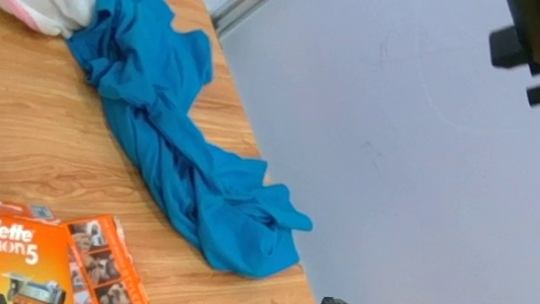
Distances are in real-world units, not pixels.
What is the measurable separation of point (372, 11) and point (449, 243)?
0.34 m

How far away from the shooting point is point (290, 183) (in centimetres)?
100.2

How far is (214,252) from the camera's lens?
0.73m

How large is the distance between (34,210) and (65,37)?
0.27 m

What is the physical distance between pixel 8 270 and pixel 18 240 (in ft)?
0.10

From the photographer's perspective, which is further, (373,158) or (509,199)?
(373,158)

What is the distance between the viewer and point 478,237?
85.3cm

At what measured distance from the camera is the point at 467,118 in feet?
2.88

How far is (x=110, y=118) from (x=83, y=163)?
7.8 centimetres

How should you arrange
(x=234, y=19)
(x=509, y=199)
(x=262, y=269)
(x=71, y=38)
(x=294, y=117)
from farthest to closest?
(x=234, y=19) → (x=294, y=117) → (x=509, y=199) → (x=262, y=269) → (x=71, y=38)

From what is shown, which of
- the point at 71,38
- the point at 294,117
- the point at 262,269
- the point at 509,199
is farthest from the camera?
the point at 294,117

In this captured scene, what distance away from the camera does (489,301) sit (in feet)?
2.74

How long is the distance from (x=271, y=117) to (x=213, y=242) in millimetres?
351

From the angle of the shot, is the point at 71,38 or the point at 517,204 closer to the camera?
the point at 71,38

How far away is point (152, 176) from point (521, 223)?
453mm

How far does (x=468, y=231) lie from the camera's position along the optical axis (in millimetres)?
859

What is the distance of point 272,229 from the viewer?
0.81 meters

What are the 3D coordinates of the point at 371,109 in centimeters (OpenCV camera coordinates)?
(13.7, -5.7, 94.8)

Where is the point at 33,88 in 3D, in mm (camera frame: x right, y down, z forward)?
(-248, -68, 652)

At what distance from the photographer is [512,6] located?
343mm

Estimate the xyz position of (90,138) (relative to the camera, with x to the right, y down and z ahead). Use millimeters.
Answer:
(-197, -15, 687)

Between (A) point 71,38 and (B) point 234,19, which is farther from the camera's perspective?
(B) point 234,19

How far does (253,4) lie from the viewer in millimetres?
1061
